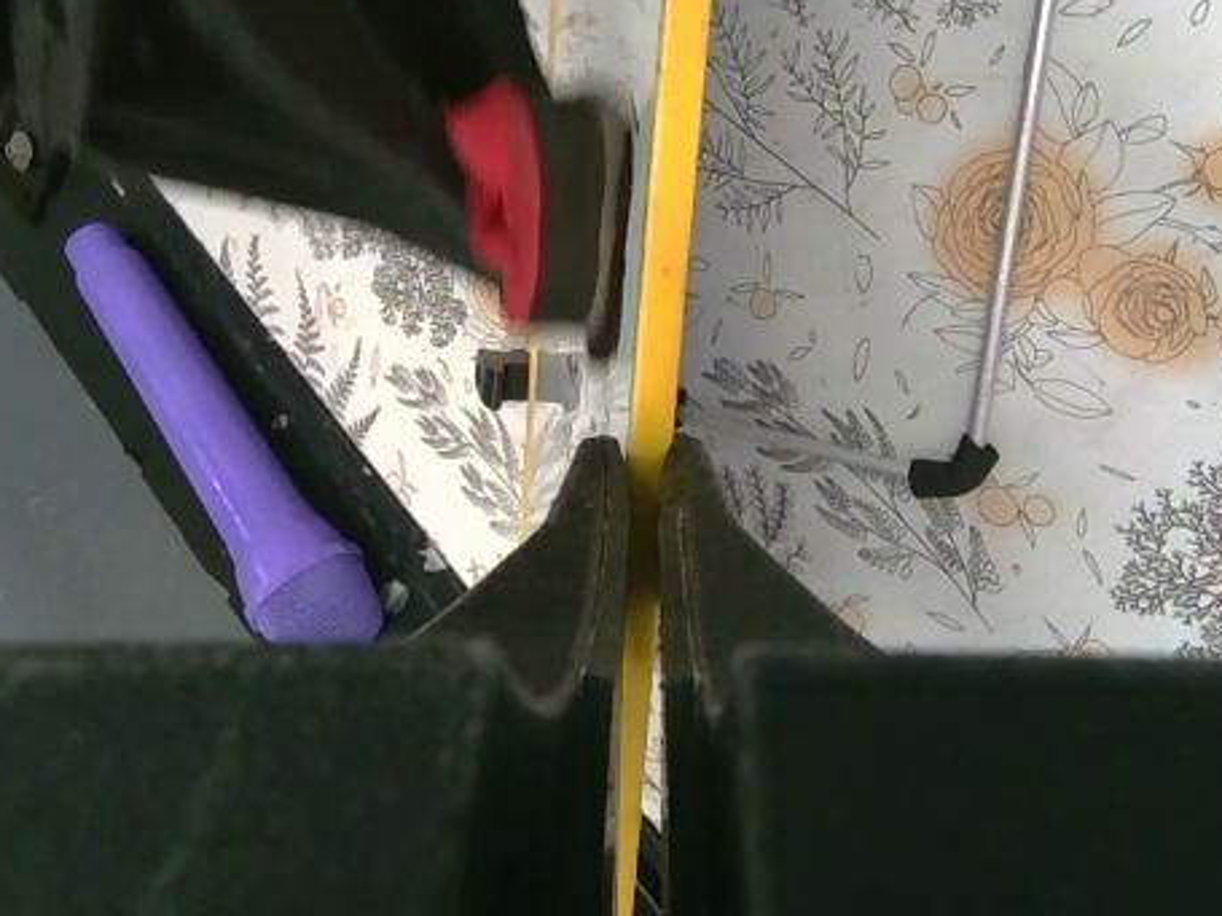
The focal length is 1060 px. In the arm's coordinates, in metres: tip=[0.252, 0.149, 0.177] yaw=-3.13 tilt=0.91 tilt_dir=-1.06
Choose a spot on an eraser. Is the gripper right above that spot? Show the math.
Eraser: at (530, 202)
Where the gripper would land: (973, 344)
Error right in the image ~ -0.018 m
Error up in the image ~ 0.036 m
Image right, in the arm's axes = (cos(yaw), sin(yaw)) = (cos(-3.13), sin(-3.13)) = (-1.000, -0.012)
Image up, in the arm's axes = (-sin(yaw), cos(yaw)) = (0.012, -1.000)
Move = error right * image right + error up * image up = -0.018 * (-1.000, -0.012) + 0.036 * (0.012, -1.000) = (0.018, -0.036) m
New position = tip + move = (0.252, 0.149) + (0.018, -0.036) = (0.270, 0.113) m
Distance to move = sqrt(0.018**2 + (-0.036)**2) = 0.040 m
Lined up (within 0.02 m)? 0.040 >= 0.02, so no
